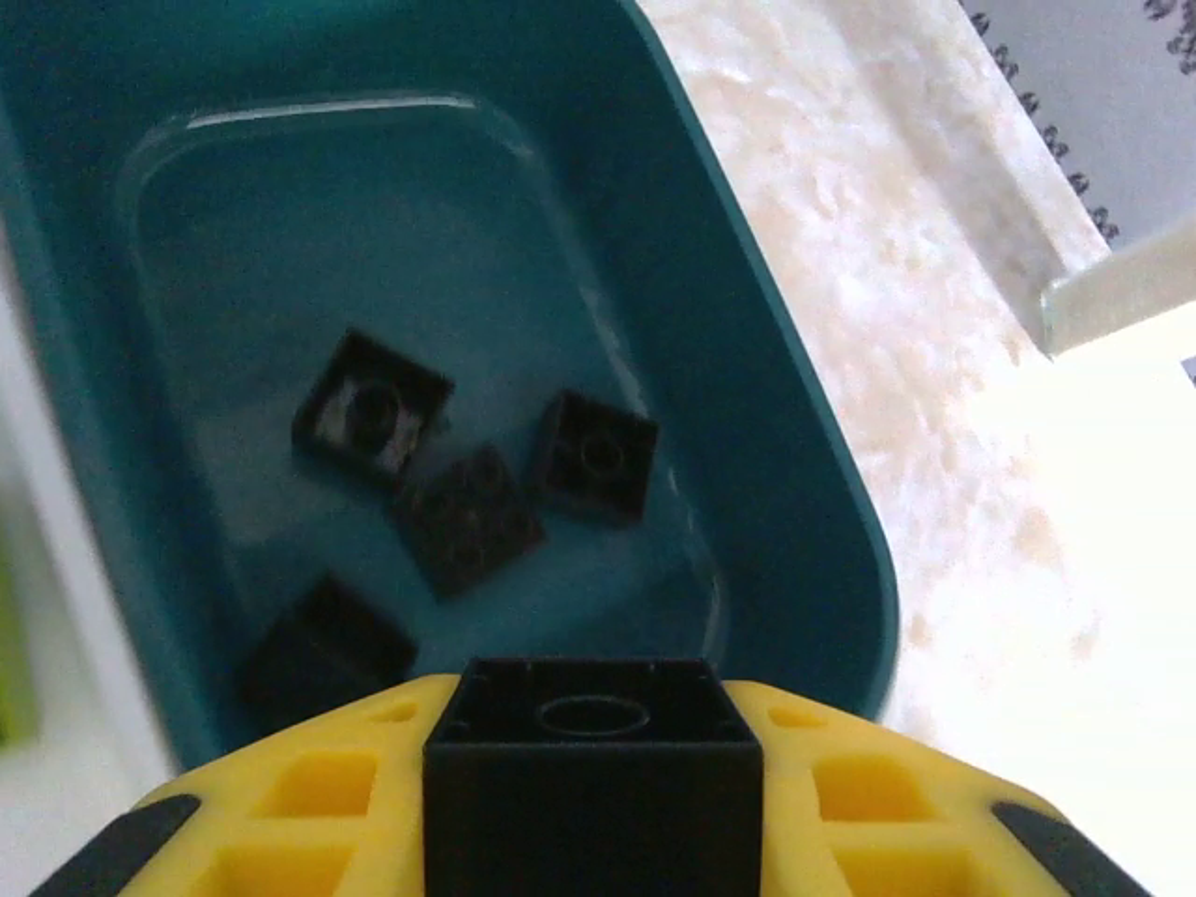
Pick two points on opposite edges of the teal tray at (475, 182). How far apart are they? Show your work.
Real span: about 16.7 cm
Edge pixels: (48, 386), (794, 331)
Apparent span = sqrt((794 - 48)^2 + (386 - 331)^2) = 748 px
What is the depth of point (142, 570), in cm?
12.8
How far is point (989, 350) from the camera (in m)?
0.329
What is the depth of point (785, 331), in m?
0.197
